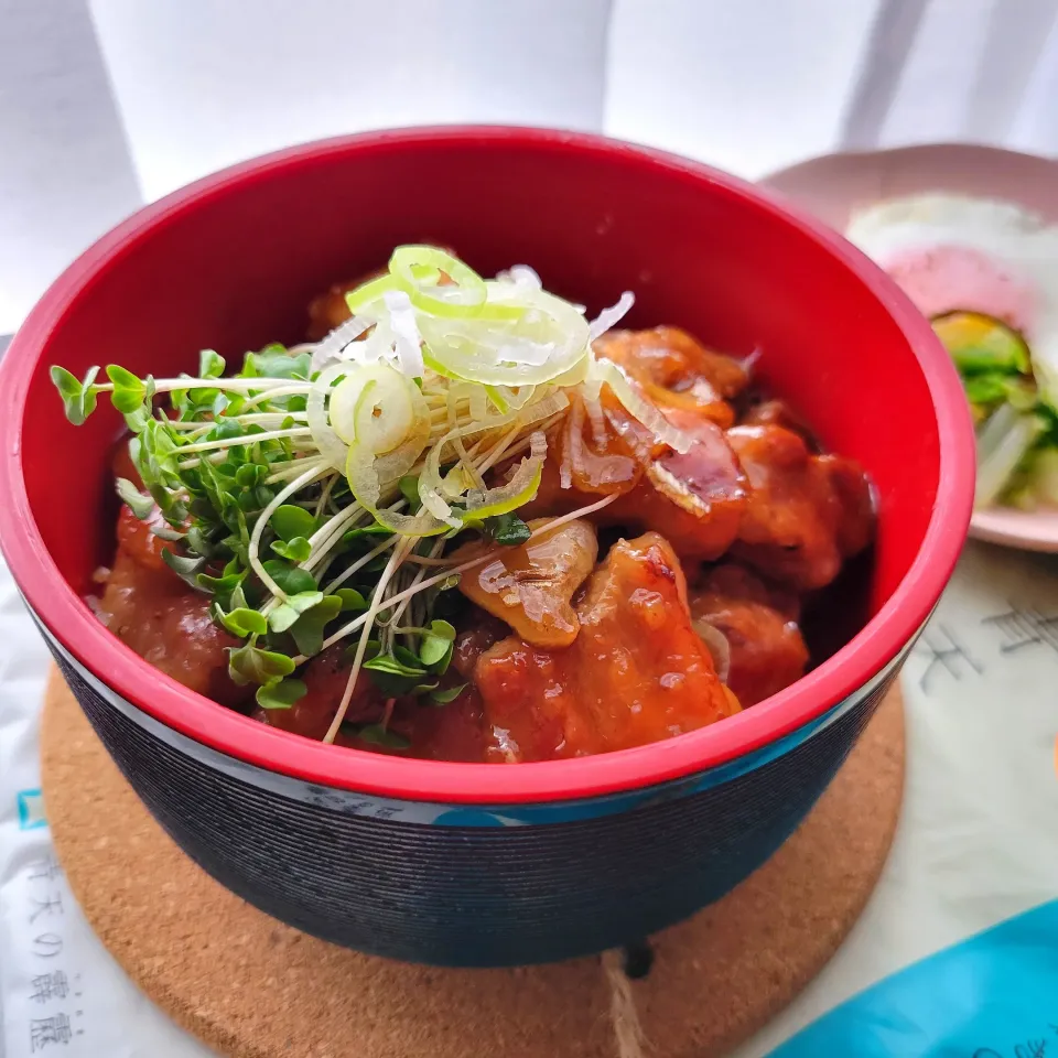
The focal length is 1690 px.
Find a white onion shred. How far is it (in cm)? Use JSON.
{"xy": [405, 333], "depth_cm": 26.3}
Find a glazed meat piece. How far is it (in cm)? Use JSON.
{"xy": [607, 669], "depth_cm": 25.6}
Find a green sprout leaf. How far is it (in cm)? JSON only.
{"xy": [277, 364], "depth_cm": 29.1}
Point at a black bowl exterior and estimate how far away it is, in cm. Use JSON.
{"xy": [475, 848], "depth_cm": 23.2}
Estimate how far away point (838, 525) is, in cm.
29.0
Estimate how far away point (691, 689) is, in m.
0.25
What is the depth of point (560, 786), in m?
0.22
